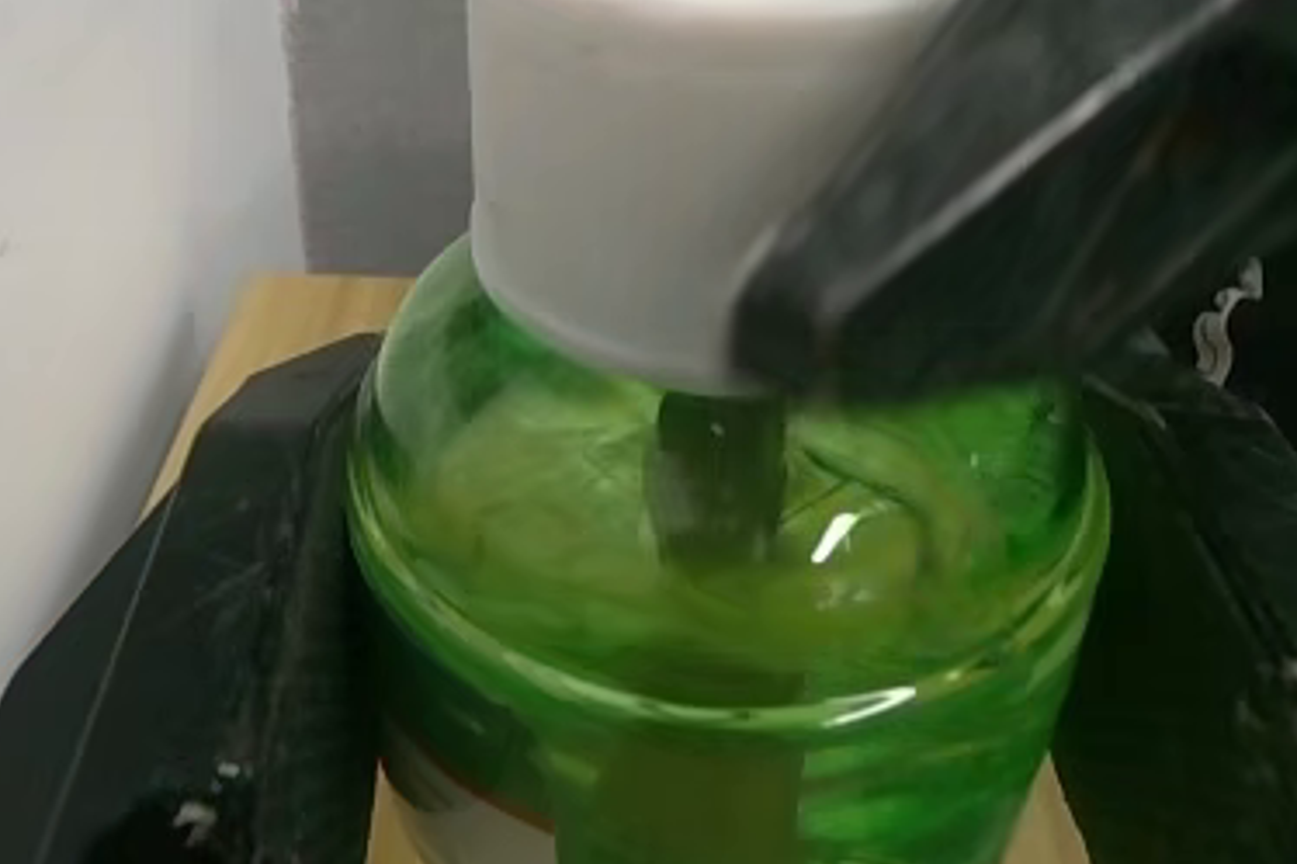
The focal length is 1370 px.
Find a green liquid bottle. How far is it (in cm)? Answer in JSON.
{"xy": [726, 664], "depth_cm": 6.3}
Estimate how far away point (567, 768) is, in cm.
6.5
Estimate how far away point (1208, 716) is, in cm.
6.3
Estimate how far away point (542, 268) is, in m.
0.06
